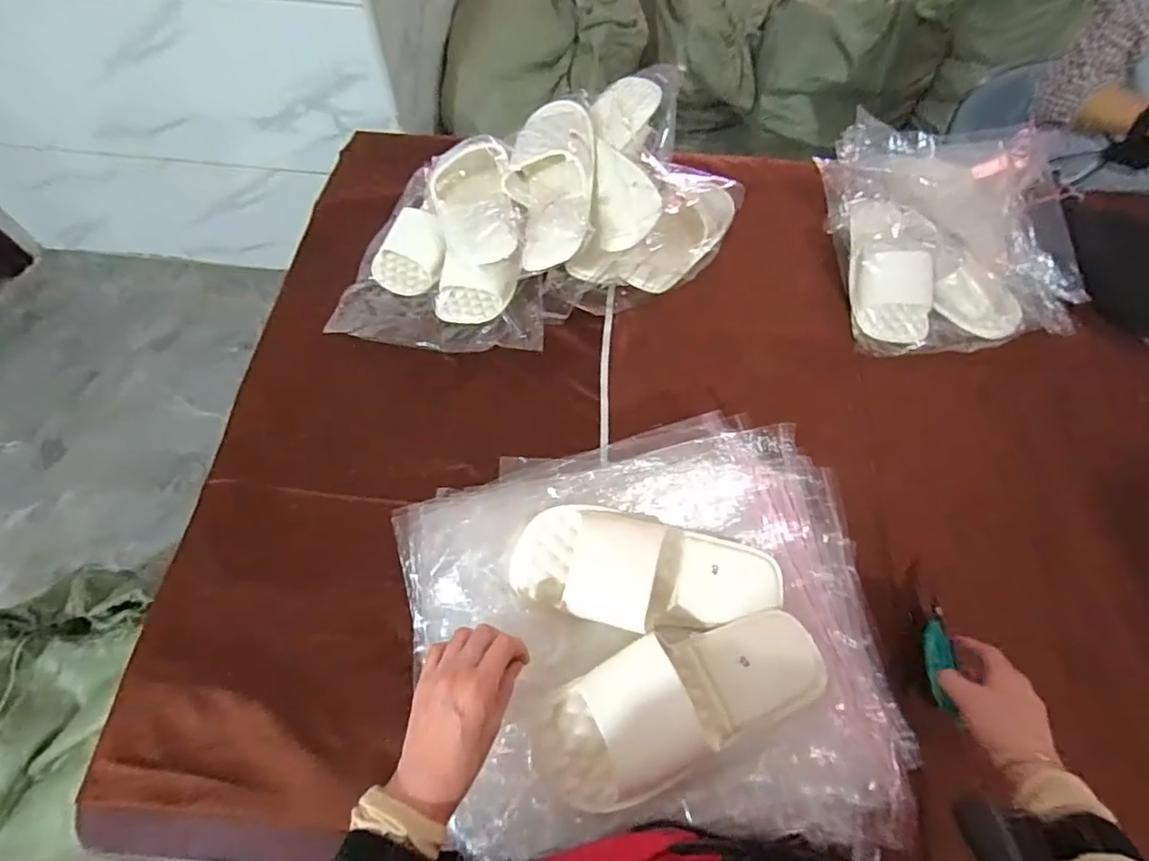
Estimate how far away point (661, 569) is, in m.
0.520
